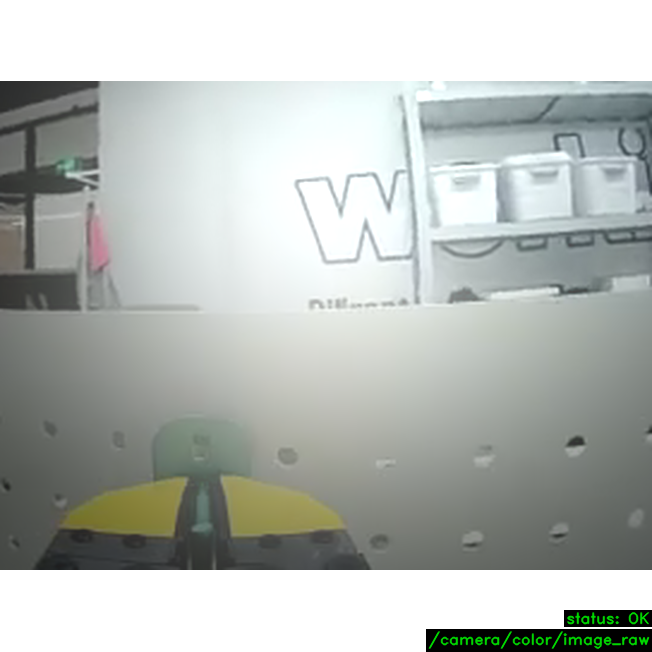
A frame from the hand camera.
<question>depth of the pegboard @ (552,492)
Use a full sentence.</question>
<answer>The camera sees the pegboard @ (552,492) at a depth of 12.6 cm.</answer>
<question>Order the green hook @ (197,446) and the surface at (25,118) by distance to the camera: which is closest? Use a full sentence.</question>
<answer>For the green hook @ (197,446) versus the surface at (25,118), closer to the camera is the green hook @ (197,446).</answer>
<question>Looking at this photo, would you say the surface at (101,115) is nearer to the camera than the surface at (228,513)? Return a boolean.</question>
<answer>False</answer>
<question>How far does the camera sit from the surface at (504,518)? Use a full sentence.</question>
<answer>From the lens, the surface at (504,518) is about 12.8 cm away.</answer>
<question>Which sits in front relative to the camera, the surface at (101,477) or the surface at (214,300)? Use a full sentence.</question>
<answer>The nearer to the camera, of the surface at (101,477) and the surface at (214,300), is the surface at (101,477).</answer>
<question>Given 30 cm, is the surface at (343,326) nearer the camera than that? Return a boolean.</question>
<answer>True</answer>
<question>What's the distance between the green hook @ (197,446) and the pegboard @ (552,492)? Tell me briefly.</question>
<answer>The green hook @ (197,446) and the pegboard @ (552,492) are 9.6 cm apart.</answer>
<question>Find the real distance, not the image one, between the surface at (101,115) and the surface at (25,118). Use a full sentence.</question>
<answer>The distance separating the surface at (101,115) and the surface at (25,118) is roughly 122.9 cm.</answer>
